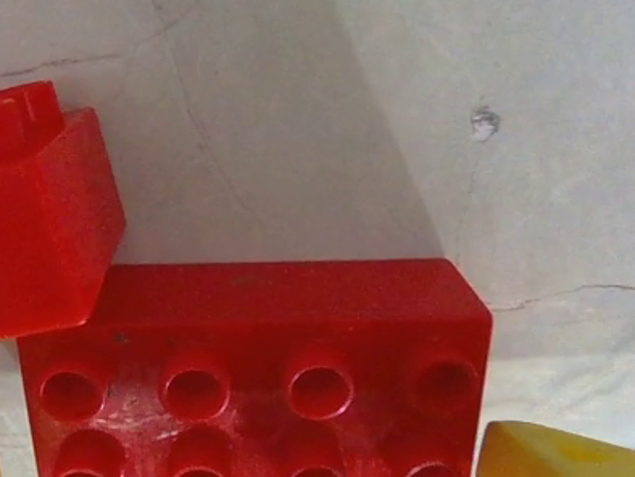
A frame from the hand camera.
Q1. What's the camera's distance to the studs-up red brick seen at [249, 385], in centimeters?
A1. 8.6 centimeters

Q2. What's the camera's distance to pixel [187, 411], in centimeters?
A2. 8.3 centimeters

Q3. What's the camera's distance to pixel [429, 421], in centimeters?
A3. 9.2 centimeters

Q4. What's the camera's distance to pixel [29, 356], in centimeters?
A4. 8.0 centimeters

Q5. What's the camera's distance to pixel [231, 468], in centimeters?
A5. 9.1 centimeters

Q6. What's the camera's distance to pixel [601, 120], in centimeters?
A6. 9.9 centimeters

